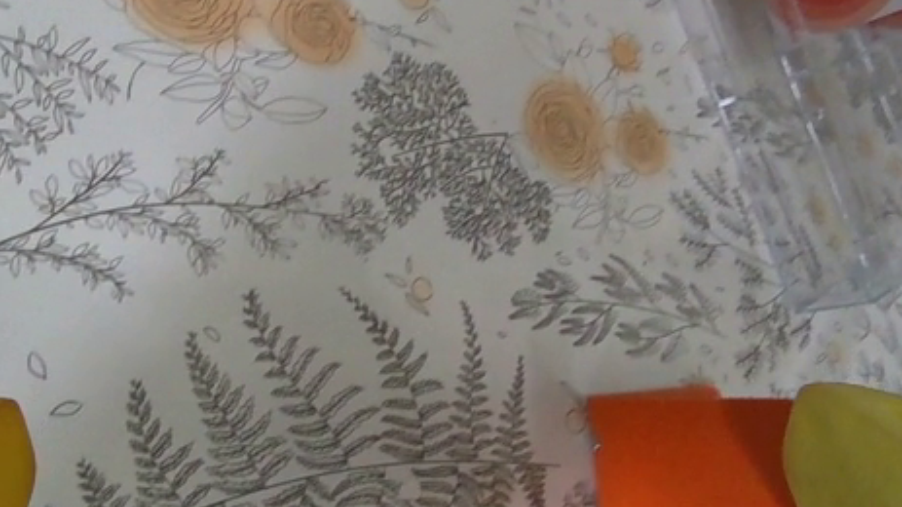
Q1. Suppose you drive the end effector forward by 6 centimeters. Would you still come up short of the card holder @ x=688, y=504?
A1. Yep.

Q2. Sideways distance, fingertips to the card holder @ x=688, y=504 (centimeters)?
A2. Right 8.7 centimeters.

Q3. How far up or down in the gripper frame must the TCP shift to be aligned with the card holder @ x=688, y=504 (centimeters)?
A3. Down 12.2 centimeters.

